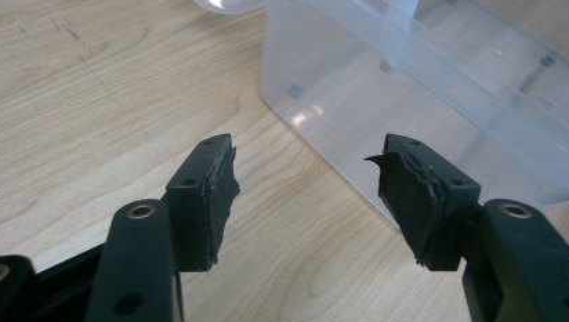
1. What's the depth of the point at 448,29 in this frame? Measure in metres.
0.310 metres
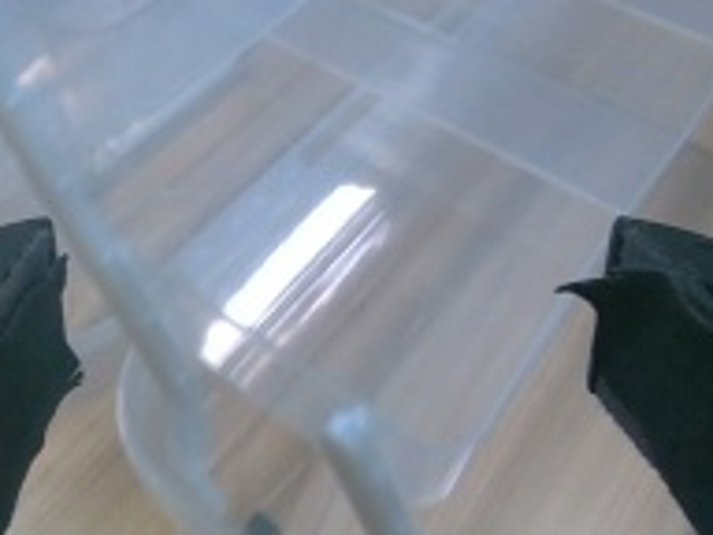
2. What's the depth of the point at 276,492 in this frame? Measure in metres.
0.282 metres
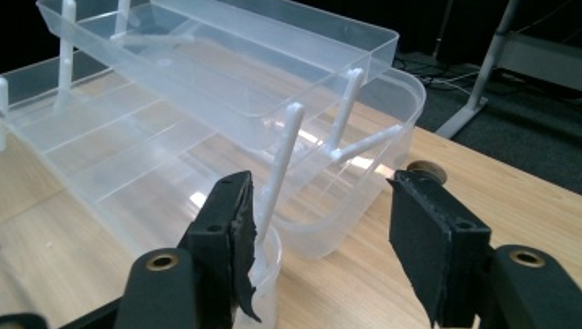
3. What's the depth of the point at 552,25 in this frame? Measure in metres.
1.528 metres
